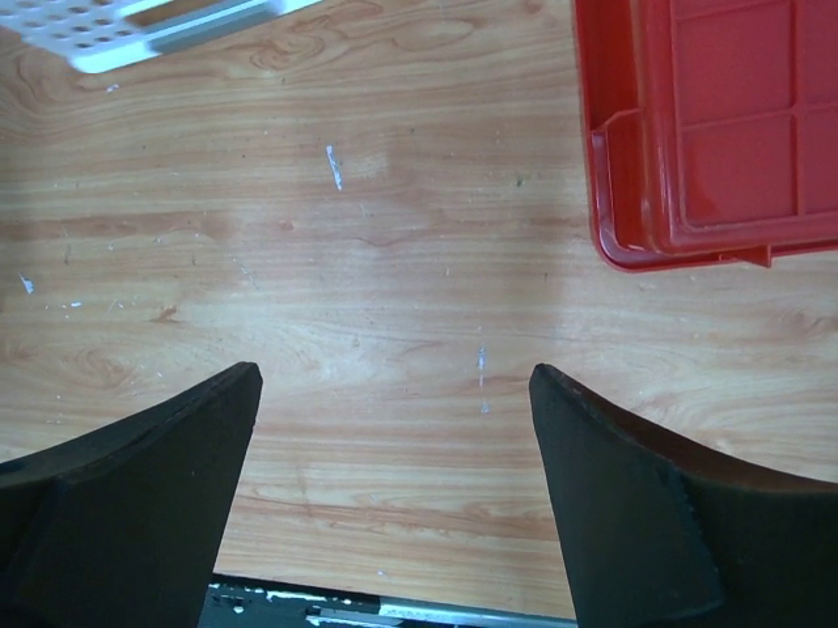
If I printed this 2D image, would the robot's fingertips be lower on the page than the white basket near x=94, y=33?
Yes.
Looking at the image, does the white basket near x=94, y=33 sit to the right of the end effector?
No
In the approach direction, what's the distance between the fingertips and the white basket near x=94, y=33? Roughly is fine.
Looks like 22 centimetres.
